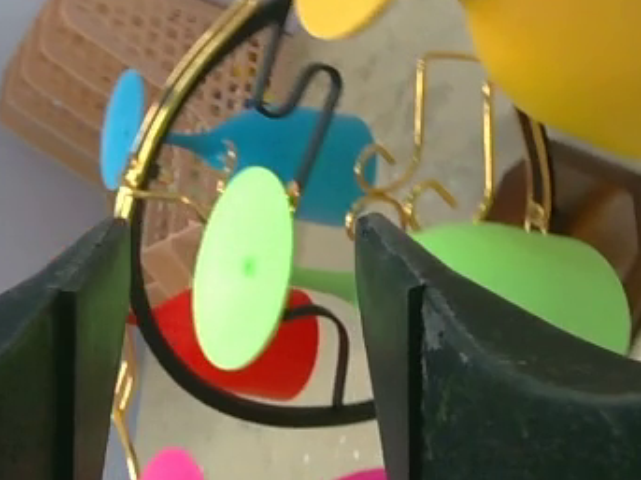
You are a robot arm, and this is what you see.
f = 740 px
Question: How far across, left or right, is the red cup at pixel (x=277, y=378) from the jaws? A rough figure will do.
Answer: 23 millimetres right

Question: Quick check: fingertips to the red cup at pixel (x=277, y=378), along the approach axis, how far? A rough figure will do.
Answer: 108 millimetres

